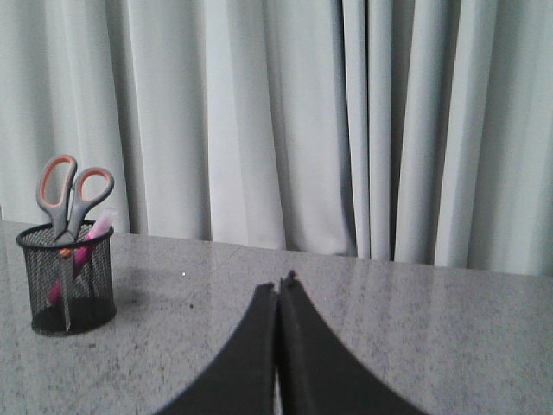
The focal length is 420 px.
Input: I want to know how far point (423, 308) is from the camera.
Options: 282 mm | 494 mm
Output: 494 mm
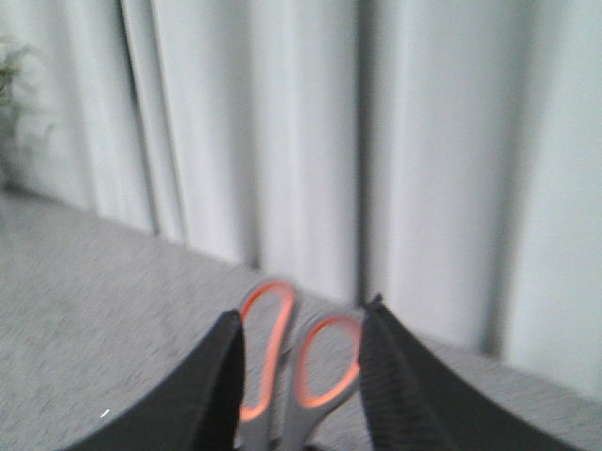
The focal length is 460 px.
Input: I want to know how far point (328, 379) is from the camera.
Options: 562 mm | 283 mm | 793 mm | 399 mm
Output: 399 mm
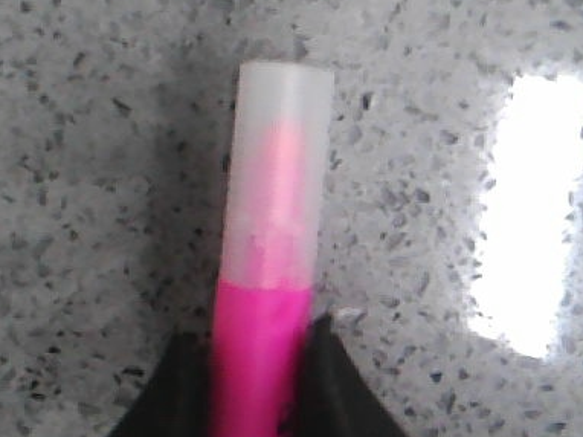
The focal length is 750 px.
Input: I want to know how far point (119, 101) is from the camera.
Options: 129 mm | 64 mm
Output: 129 mm
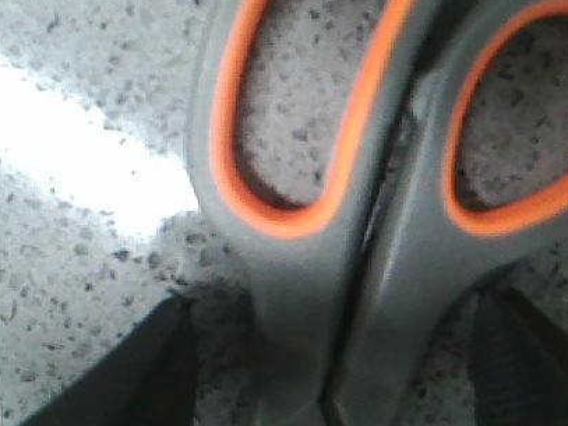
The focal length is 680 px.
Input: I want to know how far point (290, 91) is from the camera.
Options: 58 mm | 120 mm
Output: 120 mm
